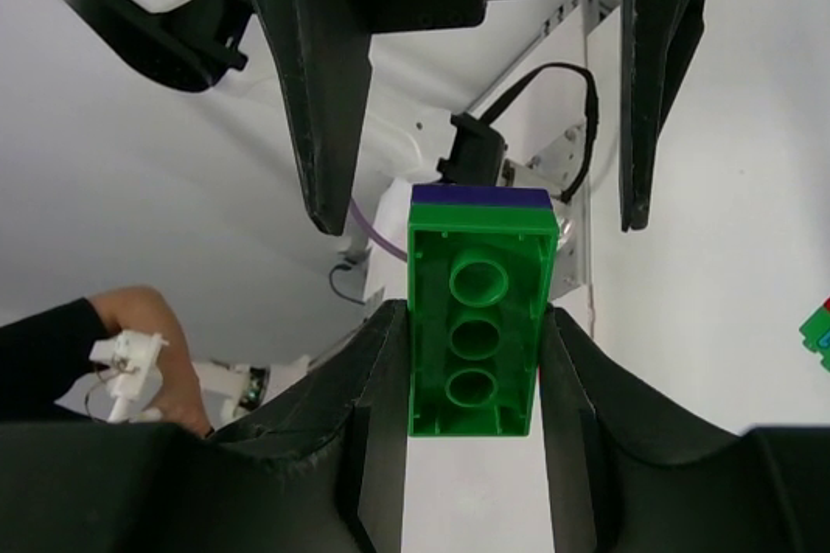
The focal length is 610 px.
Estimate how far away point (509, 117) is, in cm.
85.1
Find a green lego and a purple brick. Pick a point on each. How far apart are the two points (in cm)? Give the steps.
Green lego: at (481, 258), depth ≈ 12.8 cm
Purple brick: at (425, 193), depth ≈ 13.8 cm
Difference in the image plane ≈ 1.9 cm
Depth difference = 13.8 − 12.8 = 1.0 cm
Total distance = √(difference in the image plane² + depth difference²) = √(1.9² + 1.0²) = 2.1 cm
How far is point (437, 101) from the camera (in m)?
1.016
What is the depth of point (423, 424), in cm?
14.7
